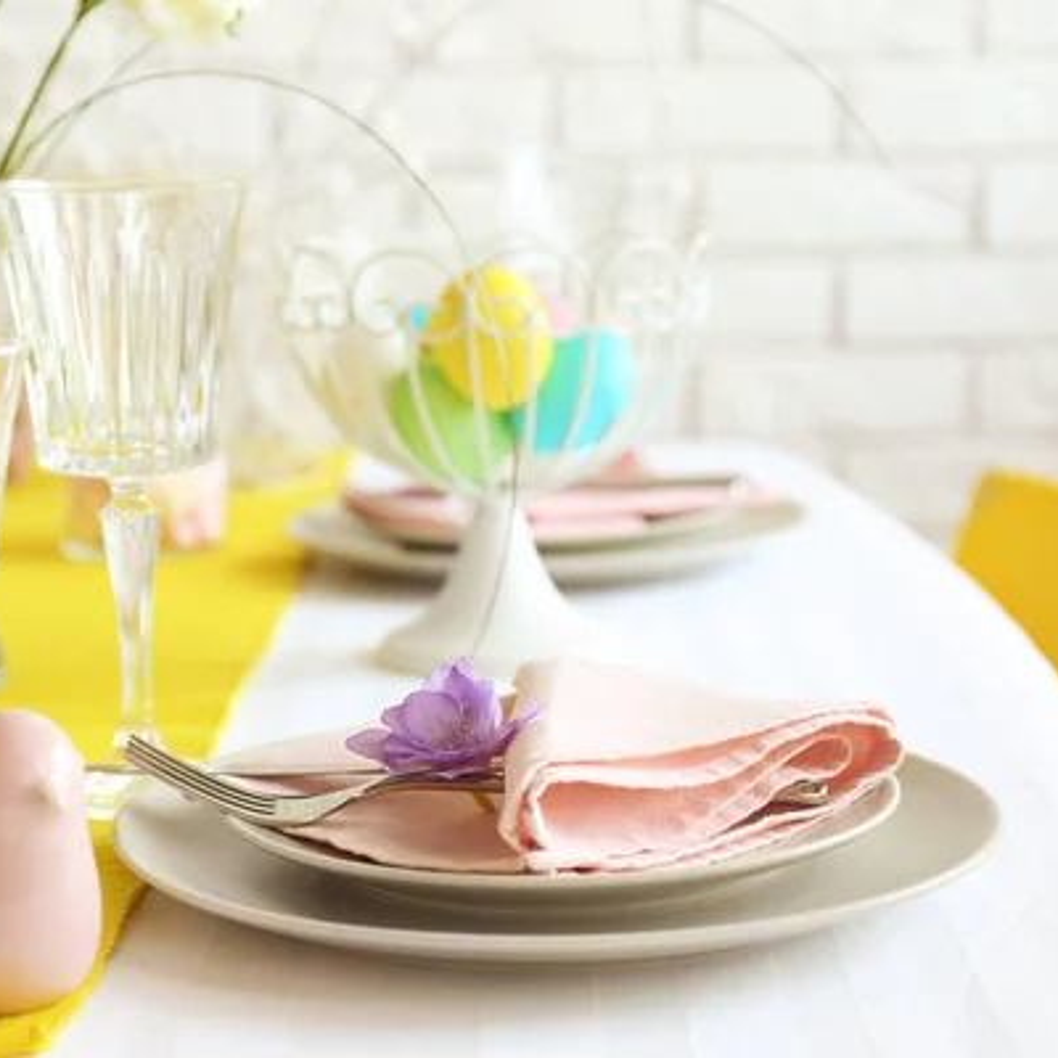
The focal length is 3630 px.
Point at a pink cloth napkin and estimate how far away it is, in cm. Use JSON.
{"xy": [617, 778], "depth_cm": 105.7}
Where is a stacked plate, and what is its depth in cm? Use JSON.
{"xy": [569, 908], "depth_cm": 105.0}
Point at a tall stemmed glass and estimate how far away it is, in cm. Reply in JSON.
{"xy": [120, 371], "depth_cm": 122.6}
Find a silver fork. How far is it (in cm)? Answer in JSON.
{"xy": [347, 794], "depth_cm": 107.4}
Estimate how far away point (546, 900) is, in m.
1.047
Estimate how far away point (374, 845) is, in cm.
105.8
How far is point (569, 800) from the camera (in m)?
1.067
